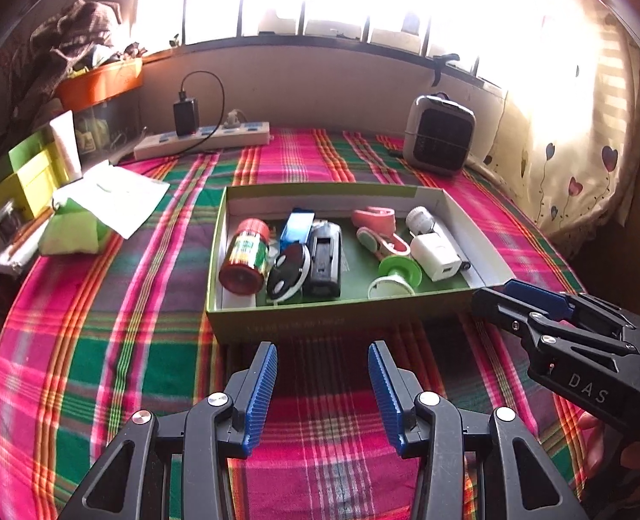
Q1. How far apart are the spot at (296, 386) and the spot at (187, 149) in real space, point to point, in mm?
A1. ~420 millimeters

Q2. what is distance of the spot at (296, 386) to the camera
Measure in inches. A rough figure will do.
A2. ~6 inches

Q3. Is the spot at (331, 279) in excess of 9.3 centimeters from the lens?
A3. Yes

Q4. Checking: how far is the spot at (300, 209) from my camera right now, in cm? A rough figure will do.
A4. ~25 centimeters

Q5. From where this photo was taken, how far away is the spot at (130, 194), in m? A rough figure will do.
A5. ~0.25 meters

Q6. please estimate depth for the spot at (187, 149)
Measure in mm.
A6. ~387 millimeters

